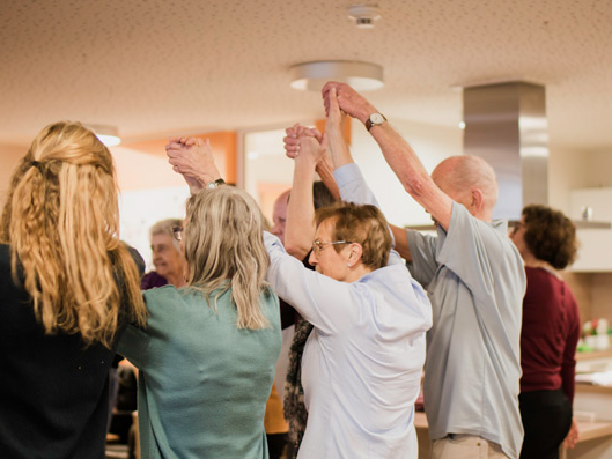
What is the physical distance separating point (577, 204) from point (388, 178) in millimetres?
2167

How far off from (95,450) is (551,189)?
620 cm

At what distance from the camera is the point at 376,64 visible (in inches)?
180

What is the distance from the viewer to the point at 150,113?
604cm

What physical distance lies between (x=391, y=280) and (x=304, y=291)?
0.75ft

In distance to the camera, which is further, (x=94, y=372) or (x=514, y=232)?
(x=514, y=232)

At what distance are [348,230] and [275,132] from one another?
453 cm

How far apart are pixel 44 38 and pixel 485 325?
2.50 m

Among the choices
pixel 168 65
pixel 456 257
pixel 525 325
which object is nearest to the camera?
pixel 456 257

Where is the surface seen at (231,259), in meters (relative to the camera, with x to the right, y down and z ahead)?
(-0.15, 0.06, 1.88)

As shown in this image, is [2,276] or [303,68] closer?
[2,276]

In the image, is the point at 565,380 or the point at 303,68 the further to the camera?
the point at 303,68

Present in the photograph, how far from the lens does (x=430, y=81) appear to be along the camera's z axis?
16.3 ft

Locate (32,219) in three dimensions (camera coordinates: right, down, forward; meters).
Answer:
(-0.47, -0.02, 1.60)

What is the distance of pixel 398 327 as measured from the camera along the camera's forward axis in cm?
199

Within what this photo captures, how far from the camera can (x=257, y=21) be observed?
376 centimetres

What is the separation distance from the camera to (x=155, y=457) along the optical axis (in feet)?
5.99

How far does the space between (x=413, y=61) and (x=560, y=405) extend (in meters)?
1.90

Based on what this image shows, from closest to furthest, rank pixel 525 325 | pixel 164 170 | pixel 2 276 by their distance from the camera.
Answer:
pixel 2 276 → pixel 525 325 → pixel 164 170

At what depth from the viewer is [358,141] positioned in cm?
602

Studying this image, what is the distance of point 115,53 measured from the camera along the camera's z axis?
4.29m

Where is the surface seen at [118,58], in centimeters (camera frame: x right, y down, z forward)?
(-89, -81, 439)

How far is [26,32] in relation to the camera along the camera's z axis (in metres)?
3.90
